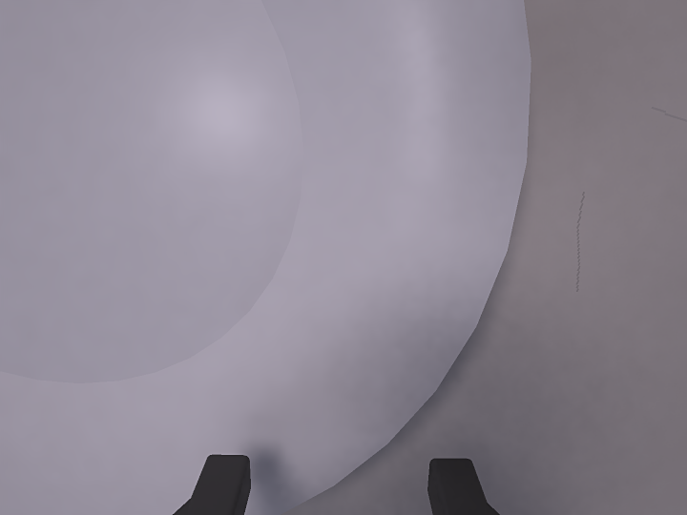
The distance between the camera and the plate near column 241, row 235 comes out to 0.12 m.
Seen from the camera, pixel column 467, row 235 lies at a depth of 0.11 m.
The distance between the lens and pixel column 565, row 216 is 0.12 m.
Looking through the camera, pixel column 554, row 488 is about 0.15 m away.
From the viewpoint of this photo, pixel column 303, row 319 is 0.12 m away.
The distance from the camera to pixel column 682, row 378 is 0.14 m.
From the camera's viewpoint, the closer of pixel column 141, row 447 and pixel column 169, row 78 is pixel column 169, row 78.
The plate near column 241, row 235 and pixel column 467, row 235 sit about 0.06 m from each other.
